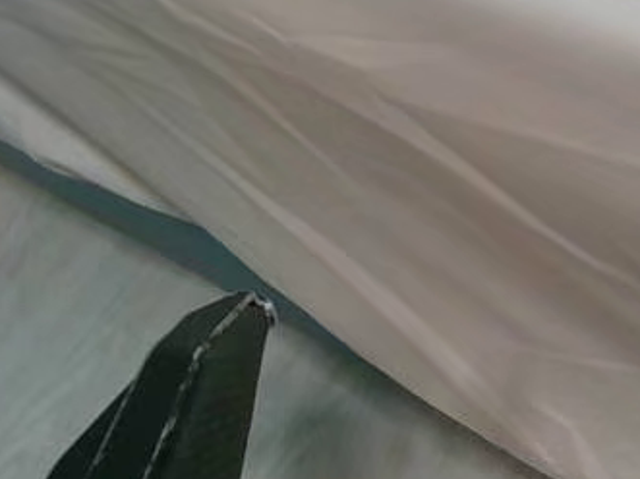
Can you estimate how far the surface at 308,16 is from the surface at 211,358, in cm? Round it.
Roughly 16 cm
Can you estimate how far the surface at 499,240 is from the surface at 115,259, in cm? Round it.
Roughly 55 cm
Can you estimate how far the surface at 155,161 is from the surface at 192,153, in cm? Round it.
Roughly 4 cm
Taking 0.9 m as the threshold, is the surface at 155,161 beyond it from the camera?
No
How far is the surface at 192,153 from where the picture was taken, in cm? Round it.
Roughly 36 cm
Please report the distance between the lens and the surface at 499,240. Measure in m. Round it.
Roughly 0.25 m
